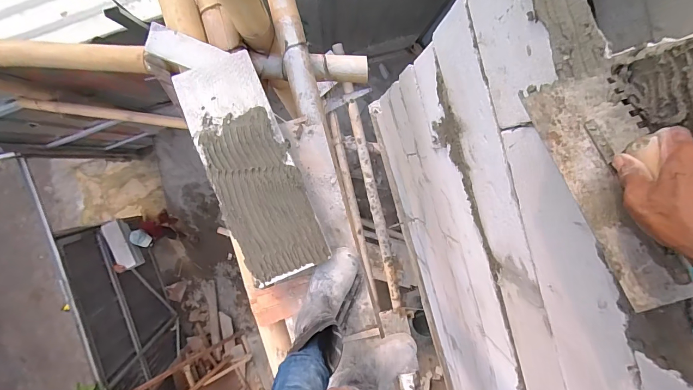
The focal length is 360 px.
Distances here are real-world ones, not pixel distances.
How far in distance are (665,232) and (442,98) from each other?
619mm

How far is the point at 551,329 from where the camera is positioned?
67.1cm

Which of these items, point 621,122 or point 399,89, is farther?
point 399,89

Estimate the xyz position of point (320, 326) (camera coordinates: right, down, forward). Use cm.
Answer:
(-5.3, 27.2, 74.0)

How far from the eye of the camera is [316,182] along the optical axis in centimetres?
94.9

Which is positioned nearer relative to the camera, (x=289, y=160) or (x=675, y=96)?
(x=675, y=96)

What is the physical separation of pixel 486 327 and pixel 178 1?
1215 millimetres

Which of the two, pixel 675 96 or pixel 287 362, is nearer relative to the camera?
pixel 675 96

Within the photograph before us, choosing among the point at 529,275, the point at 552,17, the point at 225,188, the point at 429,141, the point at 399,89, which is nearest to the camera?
the point at 552,17

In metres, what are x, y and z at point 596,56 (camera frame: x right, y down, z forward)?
(0.299, -0.165, 0.429)

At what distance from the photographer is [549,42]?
0.435 m

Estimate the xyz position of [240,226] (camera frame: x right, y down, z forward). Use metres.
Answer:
(-0.256, 0.076, 0.864)

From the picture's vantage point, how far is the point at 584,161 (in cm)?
39.7

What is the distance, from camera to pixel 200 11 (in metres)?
0.929

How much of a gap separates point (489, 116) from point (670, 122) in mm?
288

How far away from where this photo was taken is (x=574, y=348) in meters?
0.604

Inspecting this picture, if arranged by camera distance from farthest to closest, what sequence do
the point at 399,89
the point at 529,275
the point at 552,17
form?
the point at 399,89, the point at 529,275, the point at 552,17

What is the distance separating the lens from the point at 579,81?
42.8 centimetres

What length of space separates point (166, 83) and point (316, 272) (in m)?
0.659

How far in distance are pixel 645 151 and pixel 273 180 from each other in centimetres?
69.7

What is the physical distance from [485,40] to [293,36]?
0.513 metres

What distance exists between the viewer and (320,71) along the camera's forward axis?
38.97 inches

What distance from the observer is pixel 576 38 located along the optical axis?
425mm
